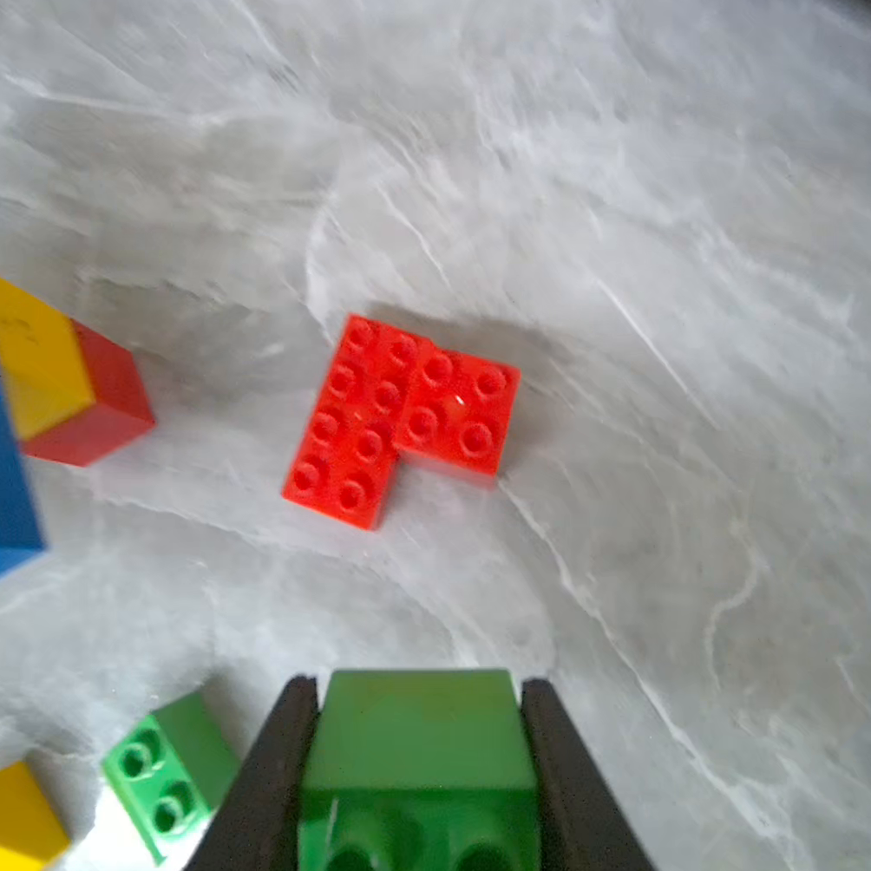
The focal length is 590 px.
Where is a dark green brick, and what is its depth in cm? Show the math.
Pixel: (419, 784)
Opposite edges: (302, 786), (535, 786)
Apparent span = 535 - 302 = 233 px
Physical span ≈ 3.0 cm
Depth = focal length × physical span / apparent span = 590 × 3.0 / 233 = 7.6 cm
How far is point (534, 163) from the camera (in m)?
0.235
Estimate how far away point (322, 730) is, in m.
0.085
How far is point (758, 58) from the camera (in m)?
0.237
